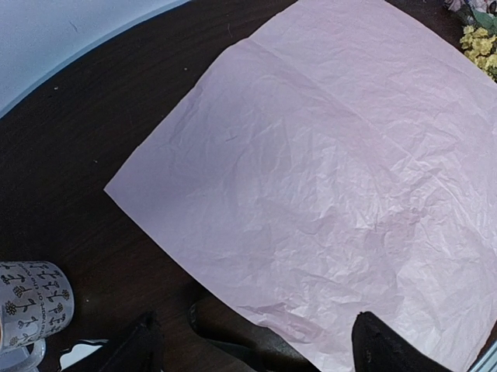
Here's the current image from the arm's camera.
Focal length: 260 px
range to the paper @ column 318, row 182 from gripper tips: 7.9 in
